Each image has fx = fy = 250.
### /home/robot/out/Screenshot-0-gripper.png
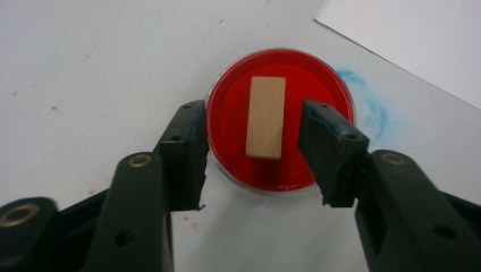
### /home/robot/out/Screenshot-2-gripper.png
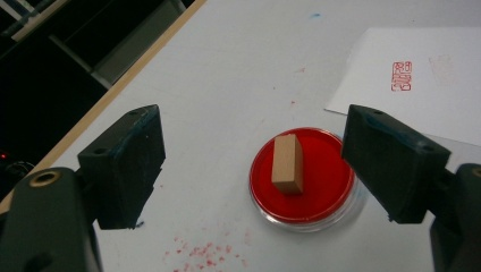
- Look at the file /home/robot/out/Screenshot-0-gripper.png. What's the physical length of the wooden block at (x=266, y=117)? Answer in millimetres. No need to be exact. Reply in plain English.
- 35mm end to end.
